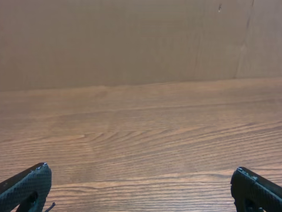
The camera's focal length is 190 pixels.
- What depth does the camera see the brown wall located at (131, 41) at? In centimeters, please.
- 55.4 cm
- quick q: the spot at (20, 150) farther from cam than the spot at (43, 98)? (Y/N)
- N
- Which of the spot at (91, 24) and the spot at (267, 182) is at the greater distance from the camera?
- the spot at (91, 24)
